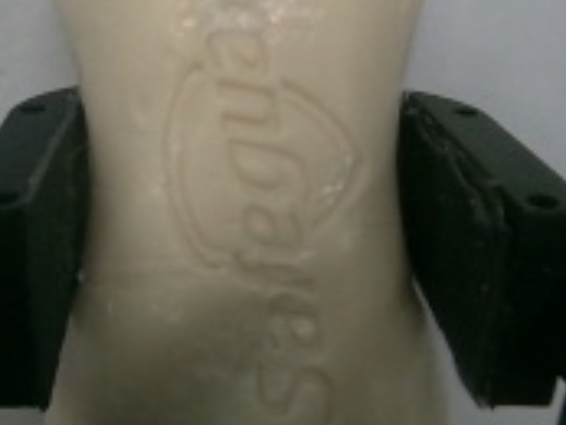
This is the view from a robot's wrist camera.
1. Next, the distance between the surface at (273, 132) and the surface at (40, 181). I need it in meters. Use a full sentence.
The surface at (273, 132) and the surface at (40, 181) sit about 0.027 m from each other.
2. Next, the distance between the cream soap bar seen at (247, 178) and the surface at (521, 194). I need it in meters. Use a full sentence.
The cream soap bar seen at (247, 178) and the surface at (521, 194) sit about 0.029 m from each other.
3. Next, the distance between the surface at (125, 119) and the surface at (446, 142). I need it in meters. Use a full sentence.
The surface at (125, 119) and the surface at (446, 142) sit about 0.040 m from each other.
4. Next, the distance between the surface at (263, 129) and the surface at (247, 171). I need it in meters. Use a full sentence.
The surface at (263, 129) and the surface at (247, 171) sit about 0.005 m from each other.
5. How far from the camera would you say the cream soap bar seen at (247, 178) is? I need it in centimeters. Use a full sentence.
From where the picture was taken, the cream soap bar seen at (247, 178) is about 8.1 cm away.
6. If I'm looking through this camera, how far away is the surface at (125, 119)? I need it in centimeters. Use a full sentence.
In this image, the depth of the surface at (125, 119) is roughly 8.3 cm.
